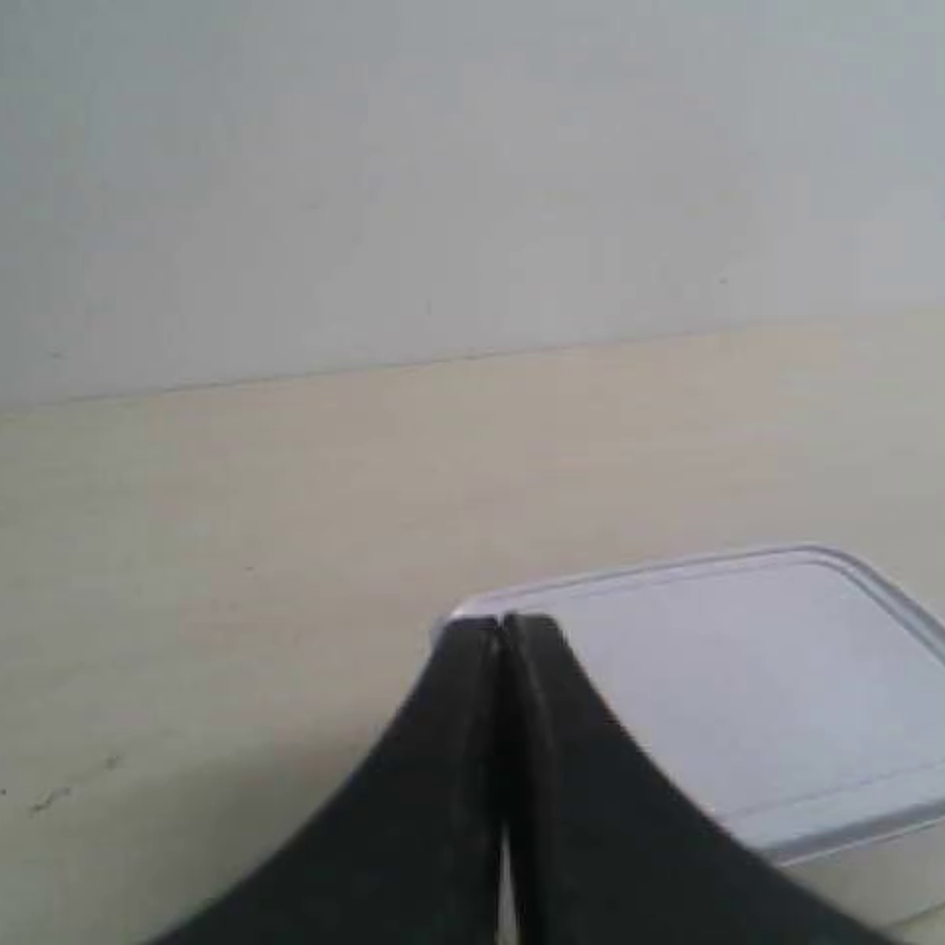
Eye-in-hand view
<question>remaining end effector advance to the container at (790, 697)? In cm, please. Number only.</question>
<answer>16.6</answer>
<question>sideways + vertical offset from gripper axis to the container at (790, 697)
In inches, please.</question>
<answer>right by 3.8, down by 4.8</answer>
